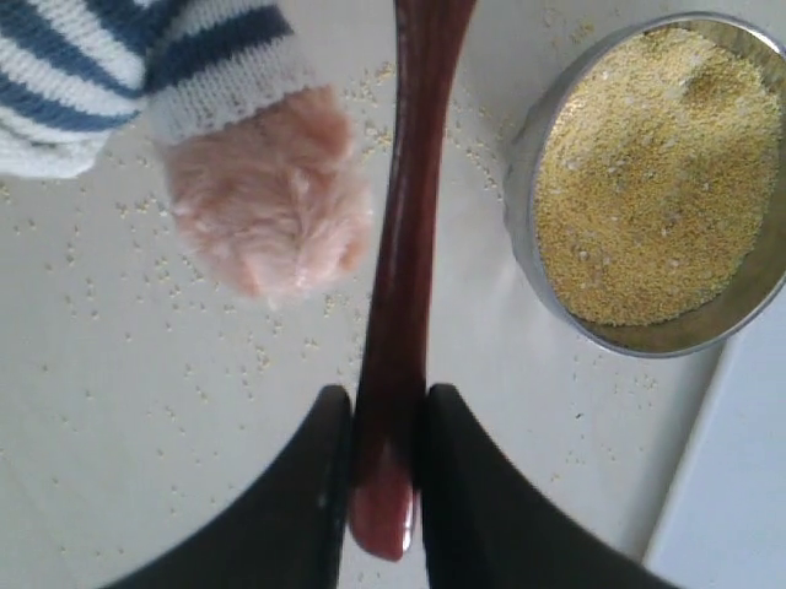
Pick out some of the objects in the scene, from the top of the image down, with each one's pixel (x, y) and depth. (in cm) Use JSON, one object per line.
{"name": "yellow grain", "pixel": [656, 177], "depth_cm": 27.2}
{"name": "pink fluffy pom-pom", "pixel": [274, 203], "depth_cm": 13.3}
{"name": "metal bowl", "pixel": [762, 273], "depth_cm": 27.1}

